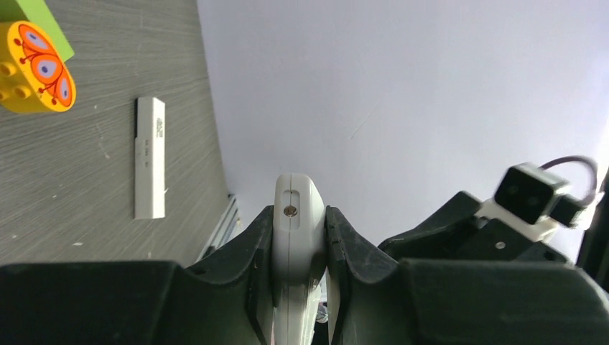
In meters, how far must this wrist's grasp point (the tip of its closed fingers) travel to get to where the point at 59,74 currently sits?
0.225

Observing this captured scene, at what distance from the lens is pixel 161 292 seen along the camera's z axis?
3.6cm

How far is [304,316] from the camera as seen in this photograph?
0.120 metres

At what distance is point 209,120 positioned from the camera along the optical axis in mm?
660

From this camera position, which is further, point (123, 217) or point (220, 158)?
point (220, 158)

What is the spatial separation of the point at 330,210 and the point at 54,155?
264 millimetres

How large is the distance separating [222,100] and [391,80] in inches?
14.96

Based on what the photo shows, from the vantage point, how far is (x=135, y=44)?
0.395 metres

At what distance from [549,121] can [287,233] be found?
858mm

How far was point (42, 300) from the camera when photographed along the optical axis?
32 mm

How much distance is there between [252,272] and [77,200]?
0.290 meters

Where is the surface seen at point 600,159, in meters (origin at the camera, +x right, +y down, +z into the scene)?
(0.730, -0.034, 0.757)

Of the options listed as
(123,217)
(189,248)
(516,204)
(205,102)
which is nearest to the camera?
(516,204)

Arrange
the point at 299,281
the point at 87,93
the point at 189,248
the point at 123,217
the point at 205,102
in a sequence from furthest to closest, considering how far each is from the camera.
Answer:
the point at 205,102 → the point at 189,248 → the point at 123,217 → the point at 87,93 → the point at 299,281

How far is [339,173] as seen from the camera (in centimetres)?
76.9

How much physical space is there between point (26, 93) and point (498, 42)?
2.602ft

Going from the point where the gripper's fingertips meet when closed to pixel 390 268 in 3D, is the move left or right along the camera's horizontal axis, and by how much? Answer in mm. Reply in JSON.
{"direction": "right", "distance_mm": 24}

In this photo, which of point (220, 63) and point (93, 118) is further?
point (220, 63)

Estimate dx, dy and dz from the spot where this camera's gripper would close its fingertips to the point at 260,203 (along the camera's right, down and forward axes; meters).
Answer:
(-0.111, 0.058, 0.650)

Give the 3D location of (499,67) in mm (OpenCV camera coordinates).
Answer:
(432, -233, 681)

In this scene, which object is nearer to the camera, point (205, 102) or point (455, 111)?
point (205, 102)

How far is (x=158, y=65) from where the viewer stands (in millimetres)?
450

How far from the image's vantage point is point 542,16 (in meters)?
0.646

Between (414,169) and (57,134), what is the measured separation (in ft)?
2.286

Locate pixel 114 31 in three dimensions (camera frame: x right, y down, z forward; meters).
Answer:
(-0.219, -0.162, 0.353)

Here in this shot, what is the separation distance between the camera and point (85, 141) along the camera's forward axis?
302 mm

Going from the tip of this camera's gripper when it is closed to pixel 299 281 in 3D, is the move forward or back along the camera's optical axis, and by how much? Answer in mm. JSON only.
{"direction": "back", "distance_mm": 39}
